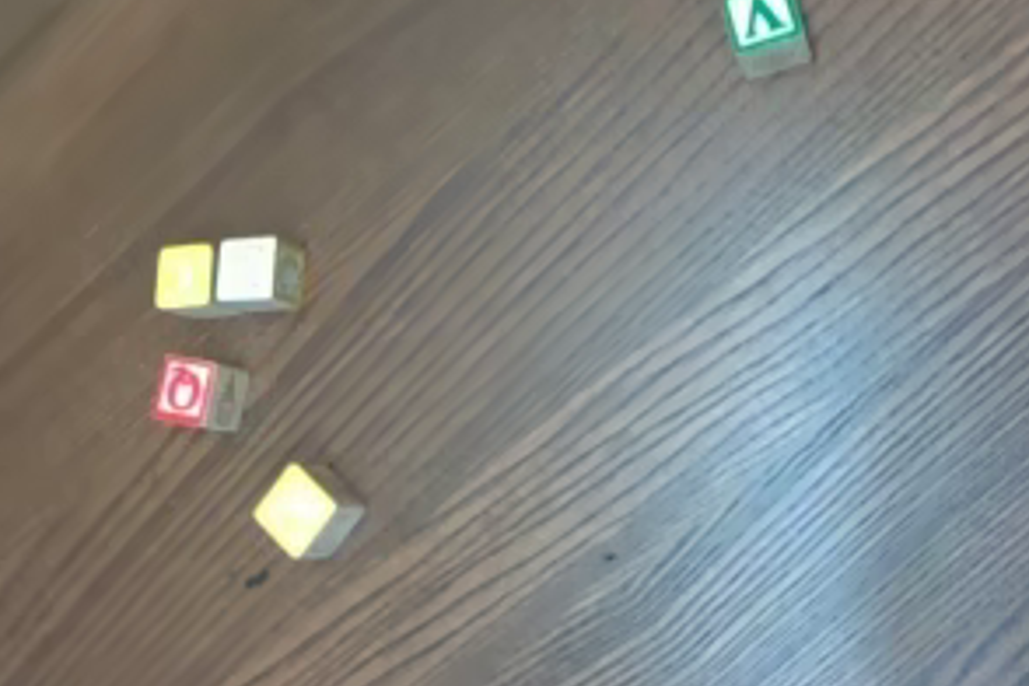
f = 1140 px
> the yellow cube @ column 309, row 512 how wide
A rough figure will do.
Roughly 4 centimeters.
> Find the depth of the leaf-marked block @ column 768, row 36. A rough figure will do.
Roughly 47 centimeters.
